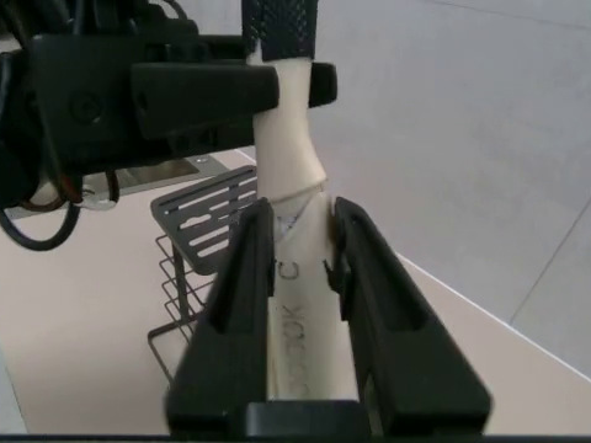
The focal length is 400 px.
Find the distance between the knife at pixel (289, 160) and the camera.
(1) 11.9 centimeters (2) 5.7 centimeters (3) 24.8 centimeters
1
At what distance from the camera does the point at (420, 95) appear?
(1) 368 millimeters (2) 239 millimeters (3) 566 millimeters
3
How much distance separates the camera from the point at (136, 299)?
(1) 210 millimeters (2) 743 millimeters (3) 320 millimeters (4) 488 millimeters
4
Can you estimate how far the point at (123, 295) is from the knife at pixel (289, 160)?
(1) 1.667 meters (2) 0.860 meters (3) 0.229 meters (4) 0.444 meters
4
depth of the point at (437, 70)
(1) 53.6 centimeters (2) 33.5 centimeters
1
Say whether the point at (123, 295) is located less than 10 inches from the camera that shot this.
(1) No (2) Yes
1
